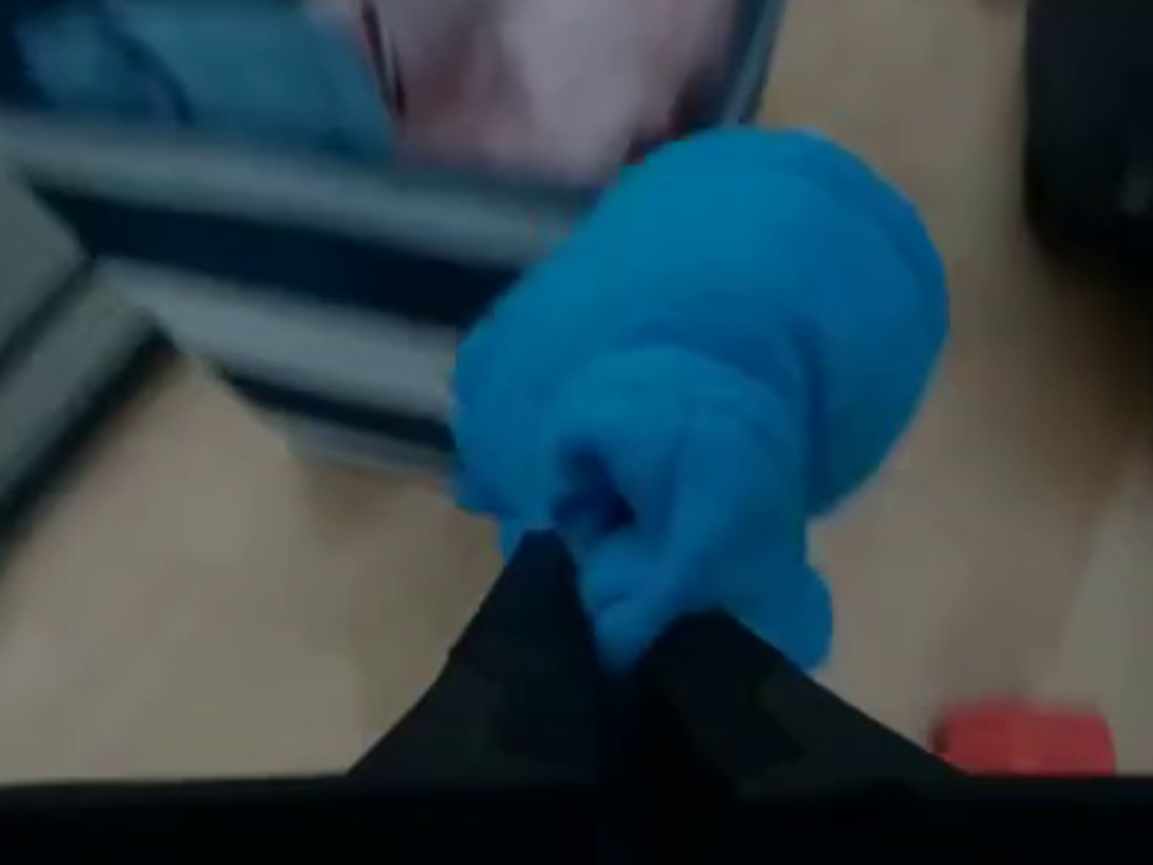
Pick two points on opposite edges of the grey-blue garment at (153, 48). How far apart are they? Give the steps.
Actual span ≈ 12.7 cm
Edge pixels: (21, 33), (371, 75)
Span in pixels = √((371 − 21)² + (75 − 33)²) = 353 px
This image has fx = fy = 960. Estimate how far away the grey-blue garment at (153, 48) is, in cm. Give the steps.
Distance = focal length × actual span ÷ span in pixels = 960 × 12.7 ÷ 353 = 34.5 cm
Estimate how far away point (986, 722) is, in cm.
38.1
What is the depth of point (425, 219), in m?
0.273
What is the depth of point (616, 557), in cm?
9.7
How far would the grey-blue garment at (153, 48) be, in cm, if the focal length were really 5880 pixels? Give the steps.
Distance = focal length × actual span ÷ span in pixels = 5880 × 12.7 ÷ 353 = 211.5 cm
